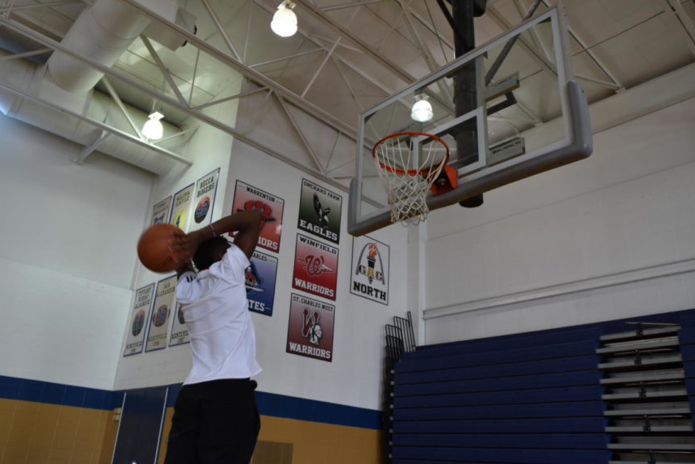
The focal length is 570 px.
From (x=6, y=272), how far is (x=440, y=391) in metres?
5.77

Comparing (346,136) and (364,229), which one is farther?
(346,136)

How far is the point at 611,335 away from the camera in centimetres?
642

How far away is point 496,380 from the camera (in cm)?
710

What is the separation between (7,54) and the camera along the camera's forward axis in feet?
24.2

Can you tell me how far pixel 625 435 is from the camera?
19.7 feet

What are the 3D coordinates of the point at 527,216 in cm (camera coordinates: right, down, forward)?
(255, -23, 809)

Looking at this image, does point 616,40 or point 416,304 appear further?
point 416,304

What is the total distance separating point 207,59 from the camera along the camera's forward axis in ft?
25.1

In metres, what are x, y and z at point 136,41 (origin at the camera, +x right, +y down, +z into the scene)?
(-2.75, -2.48, 7.36)

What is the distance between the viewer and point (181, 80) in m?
8.04

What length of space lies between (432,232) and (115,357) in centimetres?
511

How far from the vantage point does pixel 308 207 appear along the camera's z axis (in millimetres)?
8100

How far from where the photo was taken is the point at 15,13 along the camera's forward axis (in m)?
6.79

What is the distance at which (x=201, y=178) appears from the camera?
7745 millimetres

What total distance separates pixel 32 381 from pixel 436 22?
6664 mm

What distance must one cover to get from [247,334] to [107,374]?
20.3ft

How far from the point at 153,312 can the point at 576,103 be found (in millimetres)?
5888

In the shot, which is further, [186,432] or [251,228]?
[251,228]

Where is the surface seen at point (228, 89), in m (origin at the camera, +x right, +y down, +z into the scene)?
(-1.71, -2.04, 8.12)

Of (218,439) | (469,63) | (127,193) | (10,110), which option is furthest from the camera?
(127,193)

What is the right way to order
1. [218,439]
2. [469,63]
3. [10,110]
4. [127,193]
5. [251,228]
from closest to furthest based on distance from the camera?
1. [218,439]
2. [251,228]
3. [469,63]
4. [10,110]
5. [127,193]

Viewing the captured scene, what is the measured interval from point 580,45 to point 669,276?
306cm
